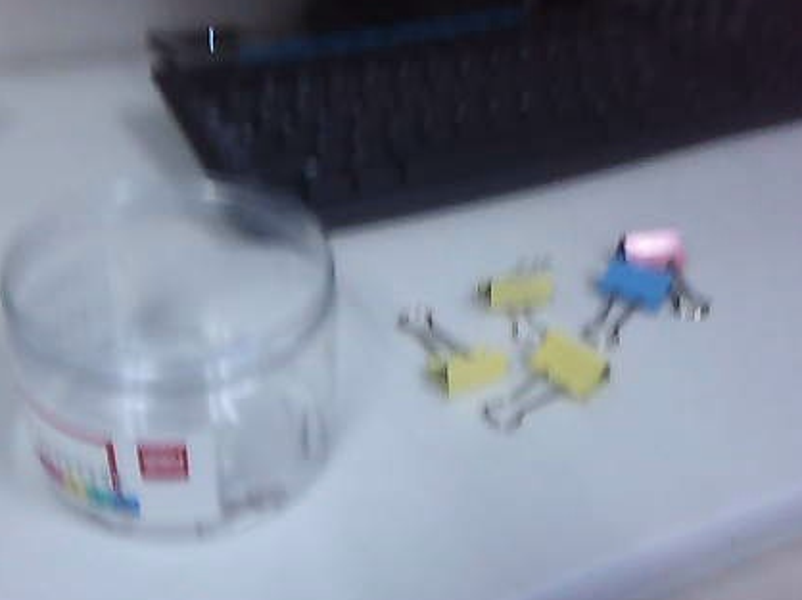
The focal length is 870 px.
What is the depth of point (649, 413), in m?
0.31
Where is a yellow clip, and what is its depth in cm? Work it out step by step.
Pixel: (566, 363)
Edges: (540, 346), (602, 385)
Size in the image = √((602 − 540)² + (385 − 346)²) = 73 px
Real size ≈ 2.6 cm
Depth = focal length × real size ÷ size in the image = 870 × 2.6 ÷ 73 = 31.0 cm
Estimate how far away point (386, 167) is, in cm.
39.8
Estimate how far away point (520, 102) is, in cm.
44.7
